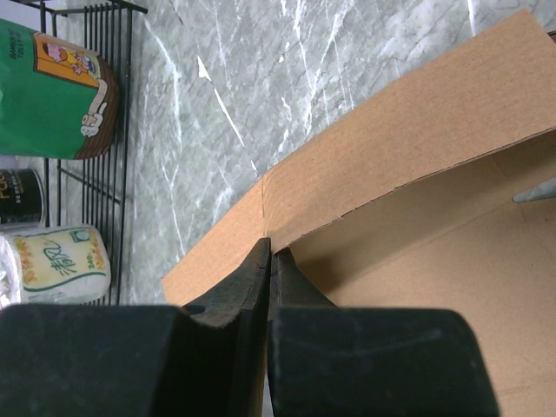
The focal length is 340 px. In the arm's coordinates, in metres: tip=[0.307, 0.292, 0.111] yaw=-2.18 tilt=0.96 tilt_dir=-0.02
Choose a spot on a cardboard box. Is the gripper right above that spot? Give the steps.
Cardboard box: pixel (393, 208)
Spot straight below the gripper: (360, 222)
Offset right in the picture ≈ 0.019 m
Offset up in the picture ≈ 0.010 m
Picture right, in the arm's axes = (cos(yaw), sin(yaw)) = (cos(-2.18), sin(-2.18)) = (-0.572, -0.820)
Picture up, in the arm's axes = (-sin(yaw), cos(yaw)) = (0.820, -0.572)
Move = offset right · picture right + offset up · picture up = 0.019 · (-0.572, -0.820) + 0.010 · (0.820, -0.572) = (-0.003, -0.021) m
New position = tip + move = (0.307, 0.292) + (-0.003, -0.021) = (0.304, 0.271) m
Length of the move = √((-0.003)² + (-0.021)²) = 0.021 m
Lined up (within 0.02 m)? 0.021 ≥ 0.02, so no
